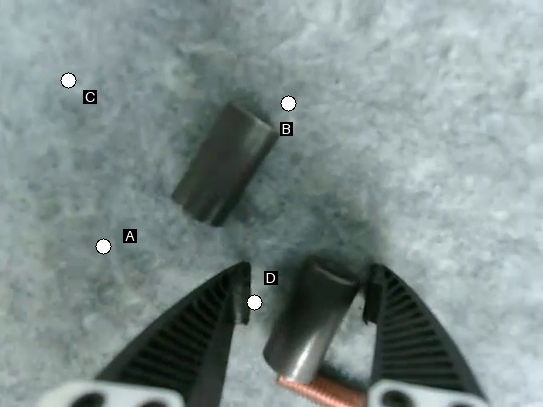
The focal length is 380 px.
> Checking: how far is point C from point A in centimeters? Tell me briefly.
Around 5.2 centimeters.
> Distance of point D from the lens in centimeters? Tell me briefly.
About 12.1 centimeters from the camera.
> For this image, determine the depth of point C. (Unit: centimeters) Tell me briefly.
Looks like 11.8 centimeters.
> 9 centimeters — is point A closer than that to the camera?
Nope.
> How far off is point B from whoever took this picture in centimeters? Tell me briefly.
Roughly 11.2 centimeters from the viewpoint.
